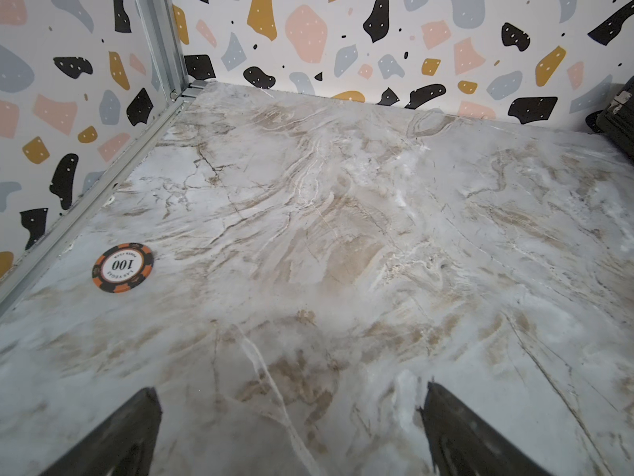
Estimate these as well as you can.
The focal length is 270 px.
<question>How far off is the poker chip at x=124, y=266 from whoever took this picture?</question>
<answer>7.1 inches</answer>
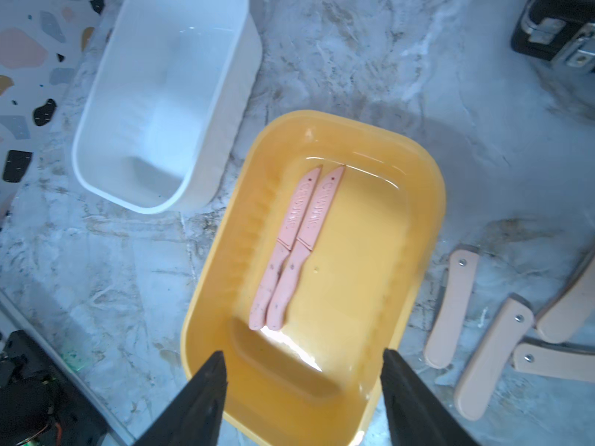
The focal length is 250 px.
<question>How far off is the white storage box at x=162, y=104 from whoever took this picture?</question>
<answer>13.4 inches</answer>
